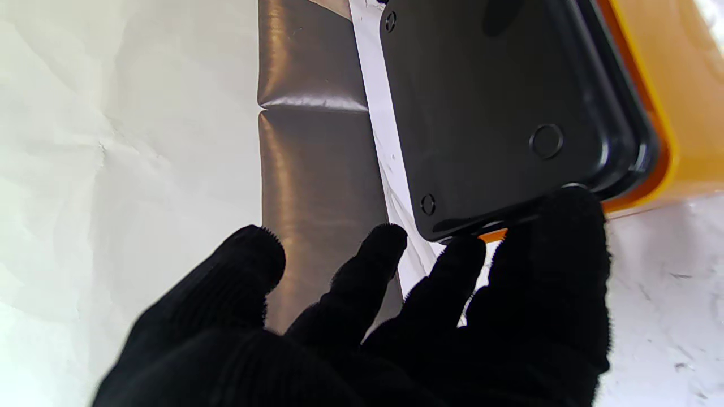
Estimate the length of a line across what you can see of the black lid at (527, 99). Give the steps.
Physical size ≈ 10.4 cm
Edges: (397, 123), (628, 81)
Size in the image = √((628 - 397)² + (123 - 81)²) = 235 px
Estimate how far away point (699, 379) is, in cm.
13.4
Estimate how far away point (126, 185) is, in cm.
38.2
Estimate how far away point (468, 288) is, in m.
0.125
